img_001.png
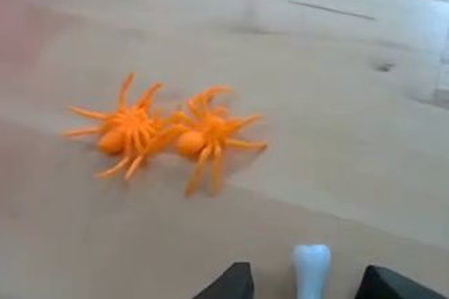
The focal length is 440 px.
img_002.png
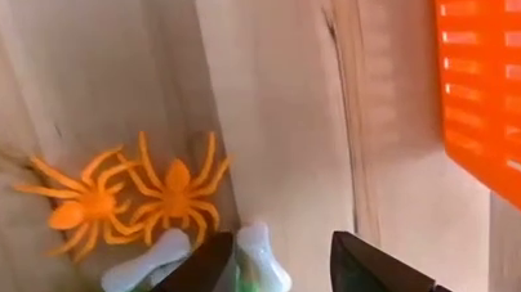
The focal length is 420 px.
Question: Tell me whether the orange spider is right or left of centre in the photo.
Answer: left

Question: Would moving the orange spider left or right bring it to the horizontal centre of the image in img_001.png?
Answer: right

